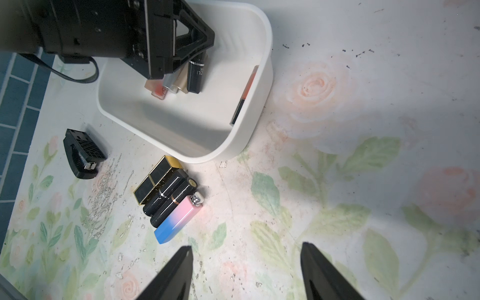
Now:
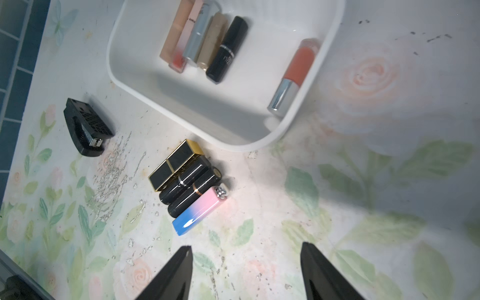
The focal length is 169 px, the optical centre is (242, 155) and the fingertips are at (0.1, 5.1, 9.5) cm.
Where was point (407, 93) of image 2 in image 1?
[344, 100]
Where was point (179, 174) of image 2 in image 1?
[160, 187]
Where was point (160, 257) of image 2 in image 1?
[146, 268]
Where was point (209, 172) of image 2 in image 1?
[185, 183]
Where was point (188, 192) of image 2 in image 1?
[167, 203]
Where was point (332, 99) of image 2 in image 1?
[285, 110]
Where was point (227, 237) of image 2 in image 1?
[204, 242]
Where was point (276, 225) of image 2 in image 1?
[245, 226]
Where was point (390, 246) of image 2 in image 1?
[342, 235]
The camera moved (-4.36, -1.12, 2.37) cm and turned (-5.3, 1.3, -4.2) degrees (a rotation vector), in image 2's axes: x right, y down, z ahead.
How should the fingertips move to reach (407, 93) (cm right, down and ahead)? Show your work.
In image 1: (344, 100)
Lens distortion: small
Without the rotation = (344, 100) rotated by (5.3, -1.3, 4.2) degrees = (346, 91)
Shift in x = 346 - 407 = -61 px
Pixels from centre = 346 - 242 = 104 px
Depth = (focal length * move right - pixels from centre * move ahead) / shift = (169 * (-4.36) - 104 * 2.37) / (-61) = (-736.84 - 246.48) / (-61) = -983.32 / (-61) = 16.1 cm
Right of the camera ~ 15.7 cm
Down from the camera ~ -5.5 cm
From the fingertips = (right, down, depth) - fingertips = (15.7, -5.5, 16.1) - (0.1, 5.1, 9.5) = (15.6, -10.6, 6.6) cm
Between the fingers? no
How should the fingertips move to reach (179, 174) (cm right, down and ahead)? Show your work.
In image 1: (160, 187)
Lens distortion: small
Without the rotation = (160, 187) rotated by (5.3, -1.3, 4.2) degrees = (155, 165)
Shift in x = 155 - 179 = -24 px
Pixels from centre = 155 - 242 = -87 px
Depth = (focal length * move right - pixels from centre * move ahead) / shift = (169 * (-4.36) - (-87) * 2.37) / (-24) = (-736.84 - (-206.19)) / (-24) = -530.65 / (-24) = 22.1 cm
Right of the camera ~ -8.1 cm
Down from the camera ~ 2.4 cm
From the fingertips = (right, down, depth) - fingertips = (-8.1, 2.4, 22.1) - (0.1, 5.1, 9.5) = (-8.2, -2.7, 12.6) cm
Between the fingers? no
